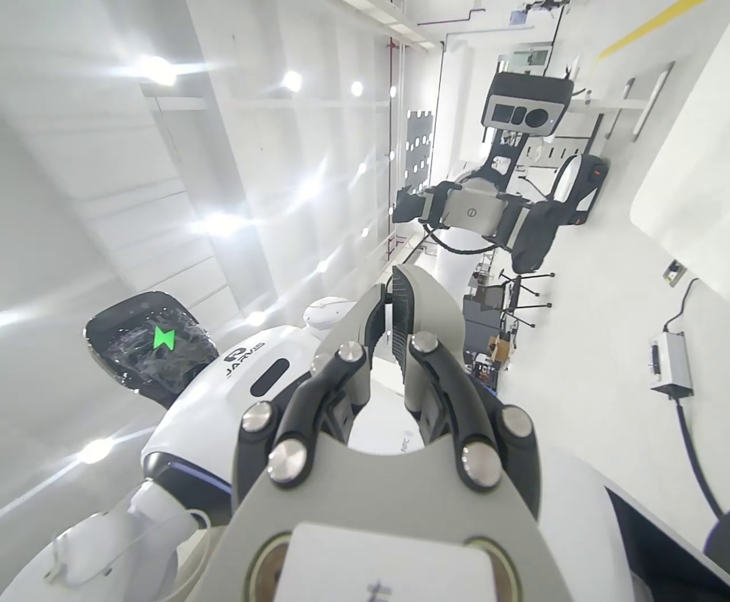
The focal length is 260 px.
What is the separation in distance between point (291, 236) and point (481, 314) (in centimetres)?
393.4

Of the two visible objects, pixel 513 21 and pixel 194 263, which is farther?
pixel 513 21

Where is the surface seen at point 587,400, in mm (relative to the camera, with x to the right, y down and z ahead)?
(1364, 814, 1734)

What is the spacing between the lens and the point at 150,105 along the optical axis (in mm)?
3143

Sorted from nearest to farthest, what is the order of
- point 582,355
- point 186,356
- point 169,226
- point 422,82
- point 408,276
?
point 408,276
point 186,356
point 582,355
point 169,226
point 422,82

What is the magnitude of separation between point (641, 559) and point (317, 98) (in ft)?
21.76

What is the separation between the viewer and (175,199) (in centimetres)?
348.3

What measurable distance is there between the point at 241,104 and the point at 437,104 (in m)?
5.24

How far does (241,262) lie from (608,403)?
4.93 metres

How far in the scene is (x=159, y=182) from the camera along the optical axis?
330.2cm

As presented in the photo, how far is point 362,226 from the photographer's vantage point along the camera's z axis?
282.58 inches

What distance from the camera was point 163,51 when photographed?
3144 mm

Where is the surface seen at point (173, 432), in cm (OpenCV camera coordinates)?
(-28.8, 20.5, 34.3)

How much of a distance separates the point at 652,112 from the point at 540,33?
563.7cm

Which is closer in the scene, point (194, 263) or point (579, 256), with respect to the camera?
point (579, 256)

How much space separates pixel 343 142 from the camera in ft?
19.62

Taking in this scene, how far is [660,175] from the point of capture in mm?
453

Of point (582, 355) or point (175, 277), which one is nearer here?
point (582, 355)

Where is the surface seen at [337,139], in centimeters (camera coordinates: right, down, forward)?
(-114.6, -326.1, 581.7)

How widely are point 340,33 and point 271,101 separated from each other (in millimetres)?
2591

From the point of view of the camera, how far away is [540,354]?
276.4 cm

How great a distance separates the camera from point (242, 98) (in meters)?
4.01

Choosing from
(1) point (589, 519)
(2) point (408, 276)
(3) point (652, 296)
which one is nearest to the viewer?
(2) point (408, 276)
